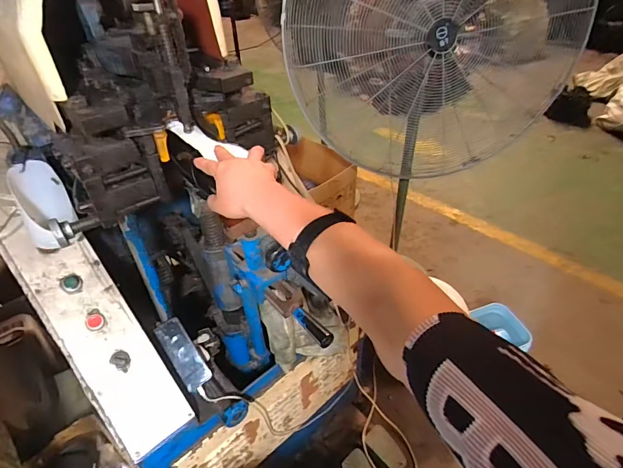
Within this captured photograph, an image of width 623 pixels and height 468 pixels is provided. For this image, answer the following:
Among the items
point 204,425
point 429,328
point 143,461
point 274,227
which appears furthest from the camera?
point 204,425

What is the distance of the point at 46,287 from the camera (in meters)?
0.759

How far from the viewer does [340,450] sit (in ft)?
4.128

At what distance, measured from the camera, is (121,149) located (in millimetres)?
616

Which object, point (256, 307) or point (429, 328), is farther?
point (256, 307)

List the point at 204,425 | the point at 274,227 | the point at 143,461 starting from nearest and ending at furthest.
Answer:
the point at 274,227, the point at 143,461, the point at 204,425

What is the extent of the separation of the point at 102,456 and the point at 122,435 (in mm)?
359

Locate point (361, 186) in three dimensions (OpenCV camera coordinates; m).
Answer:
(0.356, -0.334, 2.686)

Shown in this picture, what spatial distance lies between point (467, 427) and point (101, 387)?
2.381ft

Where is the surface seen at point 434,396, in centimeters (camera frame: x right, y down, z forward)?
(8.6, 11.3, 26.8)

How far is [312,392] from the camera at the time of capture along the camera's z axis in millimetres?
1094

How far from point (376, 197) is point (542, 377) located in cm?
214.7

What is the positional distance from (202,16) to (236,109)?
0.180 m

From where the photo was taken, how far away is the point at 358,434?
130.3 centimetres

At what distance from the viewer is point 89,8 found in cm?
64.7

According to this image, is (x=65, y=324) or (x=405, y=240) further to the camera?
(x=405, y=240)

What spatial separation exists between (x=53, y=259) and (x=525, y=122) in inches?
46.95

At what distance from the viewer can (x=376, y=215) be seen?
235.6cm

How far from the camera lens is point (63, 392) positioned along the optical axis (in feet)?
3.999

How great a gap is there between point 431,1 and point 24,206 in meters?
0.974

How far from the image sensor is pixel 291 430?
110.2cm

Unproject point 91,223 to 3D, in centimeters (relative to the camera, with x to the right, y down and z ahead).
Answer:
(-35.9, -1.8, 64.1)

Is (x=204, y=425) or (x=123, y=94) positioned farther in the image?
(x=204, y=425)
